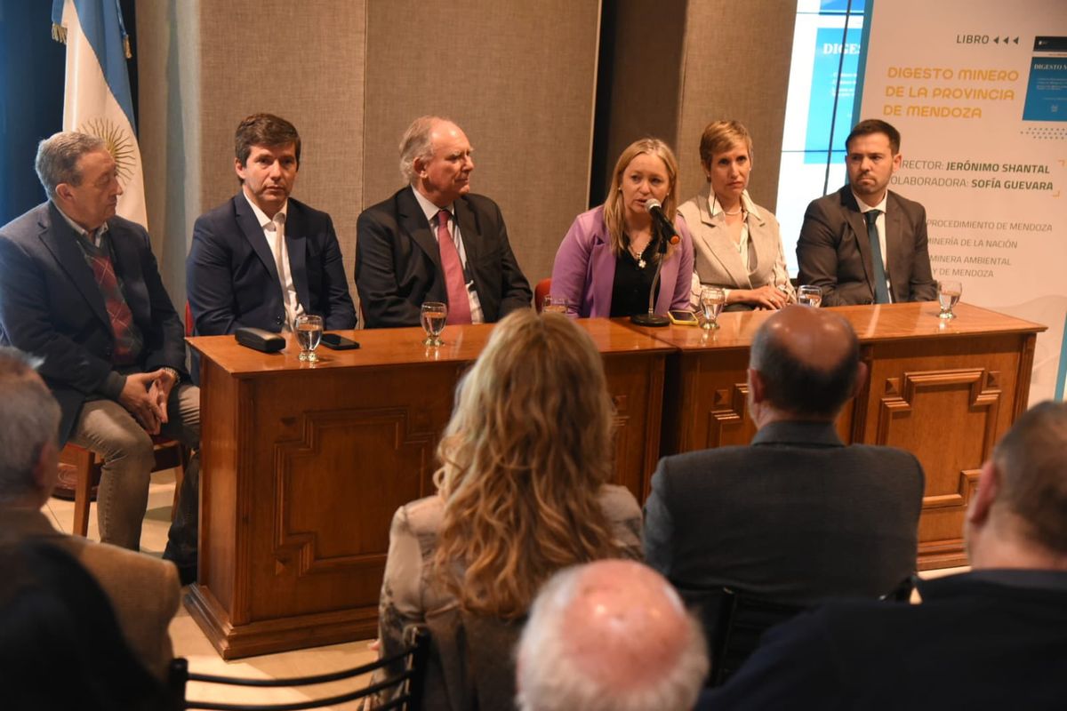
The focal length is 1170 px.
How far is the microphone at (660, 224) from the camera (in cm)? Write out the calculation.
Edge pixels: (651, 198), (671, 244)
Real span across the view ≈ 17.0 cm
Span in pixels = √((671 − 651)² + (244 − 198)²) = 50 px
Depth = focal length × real span / span in pixels = 1170 × 17.0 / 50 = 397.8 cm
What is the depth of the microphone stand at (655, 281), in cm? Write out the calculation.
Edge pixels: (655, 227), (653, 327)
Real span across the view ≈ 33.8 cm
Span in pixels = √((655 − 653)² + (327 − 227)²) = 100 px
Depth = focal length × real span / span in pixels = 1170 × 33.8 / 100 = 395.5 cm
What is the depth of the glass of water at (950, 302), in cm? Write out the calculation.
Edge pixels: (949, 281), (949, 319)
Real span across the view ≈ 13.6 cm
Span in pixels = 319 − 281 = 38 px
Depth = focal length × real span / span in pixels = 1170 × 13.6 / 38 = 418.7 cm
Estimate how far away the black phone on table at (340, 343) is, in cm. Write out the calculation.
Edge pixels: (321, 335), (359, 348)
Real span across the view ≈ 11.6 cm
Span in pixels = √((359 − 321)² + (348 − 335)²) = 40 px
Depth = focal length × real span / span in pixels = 1170 × 11.6 / 40 = 339.3 cm
